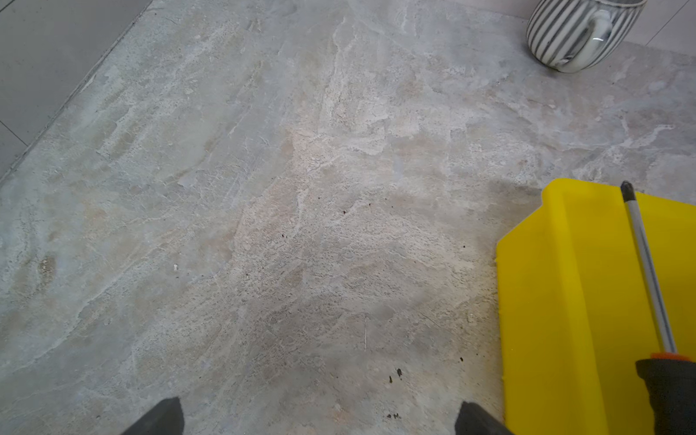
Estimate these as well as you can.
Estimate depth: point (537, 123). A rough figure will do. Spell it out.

three hundred thirty-three millimetres

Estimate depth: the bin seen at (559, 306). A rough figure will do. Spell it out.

one hundred seventy-three millimetres

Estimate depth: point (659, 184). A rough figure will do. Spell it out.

three hundred fifteen millimetres

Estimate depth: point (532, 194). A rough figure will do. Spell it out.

two hundred eighty-seven millimetres

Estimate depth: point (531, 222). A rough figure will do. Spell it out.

two hundred fifteen millimetres

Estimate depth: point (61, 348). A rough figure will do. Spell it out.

one hundred seventy-six millimetres

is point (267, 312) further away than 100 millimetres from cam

yes

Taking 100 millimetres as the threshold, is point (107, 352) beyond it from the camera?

yes

